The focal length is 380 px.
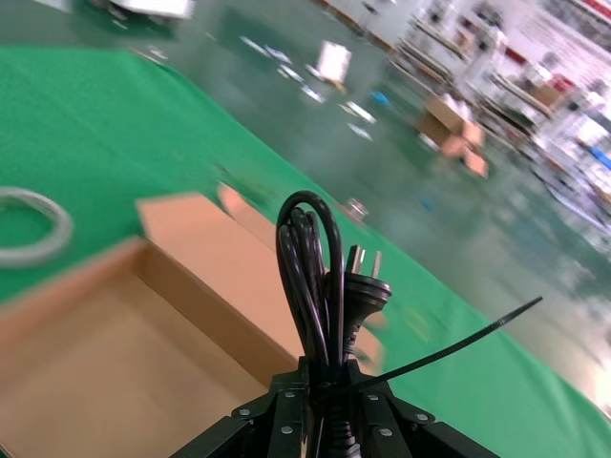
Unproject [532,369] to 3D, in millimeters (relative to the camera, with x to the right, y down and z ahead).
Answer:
(392, 242, 647)

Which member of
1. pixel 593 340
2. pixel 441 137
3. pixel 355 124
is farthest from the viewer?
pixel 441 137

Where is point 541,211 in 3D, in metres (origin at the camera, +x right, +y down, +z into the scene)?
(3.052, -0.261, 4.832)

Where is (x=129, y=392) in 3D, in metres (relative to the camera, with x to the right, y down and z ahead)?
(-0.153, 0.138, 0.317)

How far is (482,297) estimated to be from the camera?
255.0 cm

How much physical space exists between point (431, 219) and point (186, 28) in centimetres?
267.7

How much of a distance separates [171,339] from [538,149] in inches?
277.68

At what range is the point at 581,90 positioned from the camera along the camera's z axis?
18.851 feet

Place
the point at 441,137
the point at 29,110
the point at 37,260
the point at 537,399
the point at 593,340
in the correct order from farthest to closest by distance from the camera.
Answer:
the point at 441,137
the point at 593,340
the point at 537,399
the point at 29,110
the point at 37,260

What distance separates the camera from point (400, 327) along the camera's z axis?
556 mm

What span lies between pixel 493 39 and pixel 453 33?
2.004ft

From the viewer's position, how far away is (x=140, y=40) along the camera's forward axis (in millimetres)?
2641

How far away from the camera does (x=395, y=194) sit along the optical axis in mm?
2982

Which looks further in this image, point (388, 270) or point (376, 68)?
point (376, 68)

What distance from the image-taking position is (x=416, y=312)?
60.4 cm

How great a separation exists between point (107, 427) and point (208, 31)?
12.657 feet

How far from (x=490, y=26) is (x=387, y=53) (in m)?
1.713

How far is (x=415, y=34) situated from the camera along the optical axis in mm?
6175

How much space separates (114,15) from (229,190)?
9.319 feet

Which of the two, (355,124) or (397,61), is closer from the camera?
(355,124)

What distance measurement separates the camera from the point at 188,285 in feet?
1.253

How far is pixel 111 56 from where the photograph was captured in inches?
28.09
